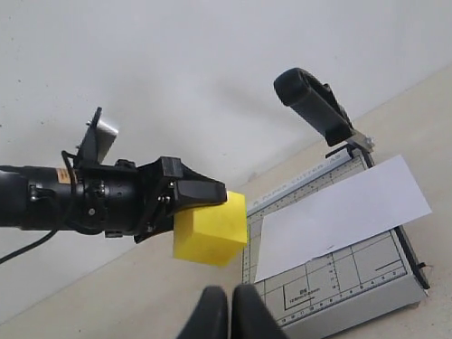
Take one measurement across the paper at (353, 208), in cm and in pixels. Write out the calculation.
Physical span ≈ 18.5 cm
Edge pixels: (260, 247), (416, 183)
Apparent span = √((416 − 260)² + (247 − 183)²) = 169 px
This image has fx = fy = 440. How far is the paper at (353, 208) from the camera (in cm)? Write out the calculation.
Distance from the camera = focal length × physical span ÷ apparent span = 440 × 18.5 ÷ 169 = 48.2 cm
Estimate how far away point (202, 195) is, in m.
0.414
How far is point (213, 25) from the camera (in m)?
0.608
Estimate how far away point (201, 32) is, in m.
0.615
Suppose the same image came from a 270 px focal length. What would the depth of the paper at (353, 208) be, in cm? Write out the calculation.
Distance from the camera = focal length × physical span ÷ apparent span = 270 × 18.5 ÷ 169 = 29.6 cm
